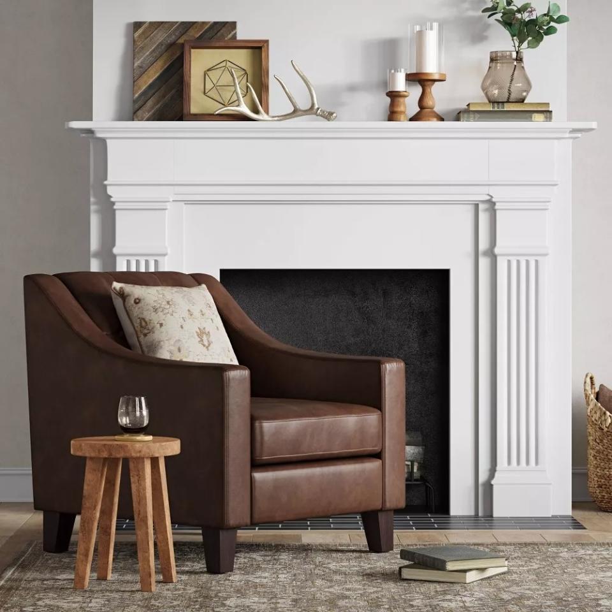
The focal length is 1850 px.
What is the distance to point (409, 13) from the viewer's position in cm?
751

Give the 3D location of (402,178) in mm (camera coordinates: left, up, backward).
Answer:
(-378, 501, -7266)

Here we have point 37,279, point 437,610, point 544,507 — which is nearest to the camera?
point 437,610

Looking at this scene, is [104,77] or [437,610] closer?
[437,610]

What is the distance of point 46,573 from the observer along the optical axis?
5287mm

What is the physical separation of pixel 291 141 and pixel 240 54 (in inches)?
18.2

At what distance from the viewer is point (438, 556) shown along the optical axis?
509 centimetres

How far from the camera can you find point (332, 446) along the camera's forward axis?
216 inches

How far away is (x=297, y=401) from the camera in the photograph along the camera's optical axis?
5.86 metres

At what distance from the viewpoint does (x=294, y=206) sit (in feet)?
24.1

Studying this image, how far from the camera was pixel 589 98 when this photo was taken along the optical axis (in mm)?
8173

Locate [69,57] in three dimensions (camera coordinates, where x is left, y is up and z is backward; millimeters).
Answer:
(1035, 1085, -8107)

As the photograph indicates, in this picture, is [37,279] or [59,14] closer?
[37,279]

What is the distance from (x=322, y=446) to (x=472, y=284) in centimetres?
205

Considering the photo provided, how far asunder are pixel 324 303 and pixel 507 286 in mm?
774

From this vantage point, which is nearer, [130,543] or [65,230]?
[130,543]

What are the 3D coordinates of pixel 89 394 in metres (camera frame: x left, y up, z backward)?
(0.65, -0.27, -5.59)

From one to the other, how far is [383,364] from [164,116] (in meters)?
2.09

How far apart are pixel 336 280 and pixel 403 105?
769 millimetres

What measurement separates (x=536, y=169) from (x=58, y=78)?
2198mm

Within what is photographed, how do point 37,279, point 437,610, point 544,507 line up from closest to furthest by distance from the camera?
point 437,610, point 37,279, point 544,507

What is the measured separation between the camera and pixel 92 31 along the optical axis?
25.8 feet

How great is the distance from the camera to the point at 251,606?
462 cm
